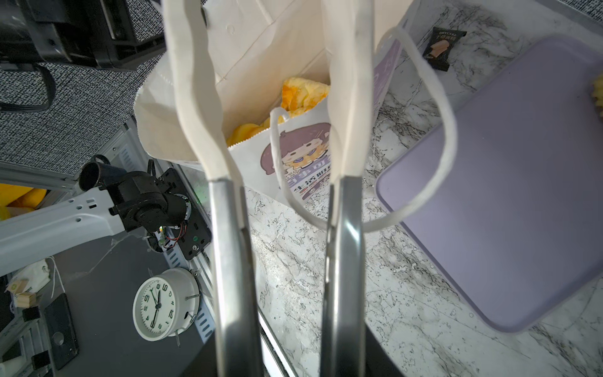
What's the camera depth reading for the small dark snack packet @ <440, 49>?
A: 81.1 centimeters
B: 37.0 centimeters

B

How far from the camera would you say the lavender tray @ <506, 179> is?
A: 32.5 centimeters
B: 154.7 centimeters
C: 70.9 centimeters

A

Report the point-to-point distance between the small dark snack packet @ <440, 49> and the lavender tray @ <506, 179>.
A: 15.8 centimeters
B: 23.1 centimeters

B

